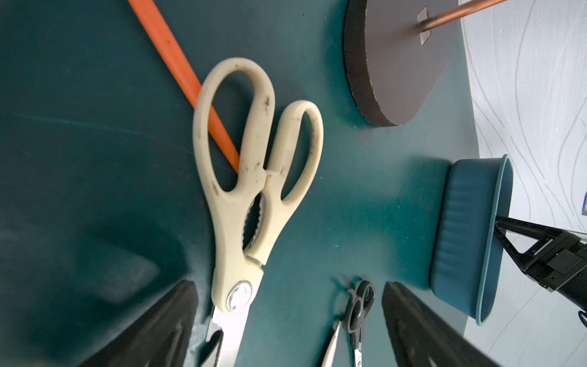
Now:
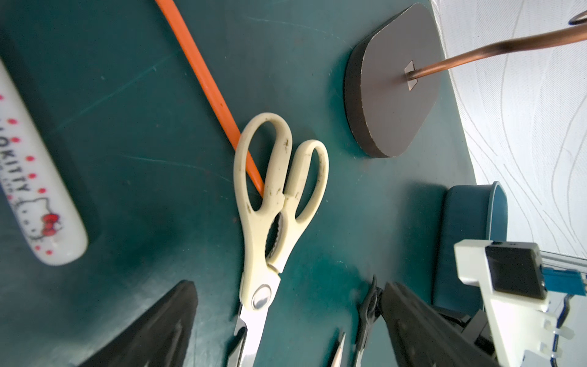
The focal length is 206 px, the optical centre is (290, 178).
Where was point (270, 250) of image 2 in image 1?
[250, 238]
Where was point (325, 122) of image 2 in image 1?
[319, 80]
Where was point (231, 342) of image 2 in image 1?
[205, 347]
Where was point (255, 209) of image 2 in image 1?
[226, 189]
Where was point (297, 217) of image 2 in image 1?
[284, 198]
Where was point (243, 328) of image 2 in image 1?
[218, 331]
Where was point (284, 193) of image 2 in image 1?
[266, 168]
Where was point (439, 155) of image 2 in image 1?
[446, 126]
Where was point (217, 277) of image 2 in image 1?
[181, 275]
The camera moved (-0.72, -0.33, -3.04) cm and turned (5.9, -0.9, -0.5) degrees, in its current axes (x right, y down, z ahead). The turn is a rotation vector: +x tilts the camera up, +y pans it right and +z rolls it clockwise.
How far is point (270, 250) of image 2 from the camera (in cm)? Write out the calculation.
In image 1: (250, 238)
Lens distortion: small
With the camera's turn undone = (250, 238) rotated by (-5.9, 0.9, 0.5) degrees = (251, 261)
Disparity in x = 251 - 270 = -19 px
Pixels from centre = 251 - 290 = -39 px
Depth = (focal length * move right - pixels from centre * move ahead) / disparity = (206 * (-0.72) - (-39) * (-3.04)) / (-19) = (-148.32 - 118.56) / (-19) = -266.88 / (-19) = 14.0 cm
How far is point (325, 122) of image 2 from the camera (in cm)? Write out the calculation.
In image 1: (319, 80)
Lens distortion: small, but non-square pixels can throw off triangulation
Depth by eye ~ 18.0 cm
